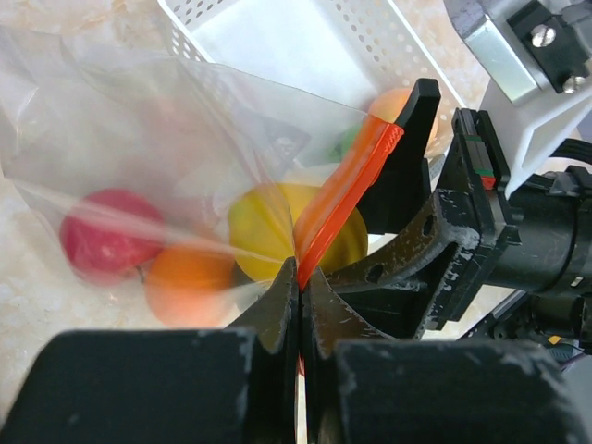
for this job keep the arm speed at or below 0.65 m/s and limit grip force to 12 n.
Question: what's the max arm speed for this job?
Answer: the arm speed should stay at or below 0.65 m/s.

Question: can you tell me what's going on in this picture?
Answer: a black gripper pinches the orange-trimmed edge of a clear plastic bag, with colorful fruit, a white basket and another robot arm's gripper nearby.

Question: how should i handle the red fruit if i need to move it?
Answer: grip it gently to avoid bruising

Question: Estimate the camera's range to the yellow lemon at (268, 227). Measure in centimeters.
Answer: About 17.3cm from the camera.

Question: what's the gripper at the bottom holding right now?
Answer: the edge of a clear plastic bag

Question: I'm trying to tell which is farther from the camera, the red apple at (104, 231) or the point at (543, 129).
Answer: I'd go with the red apple at (104, 231).

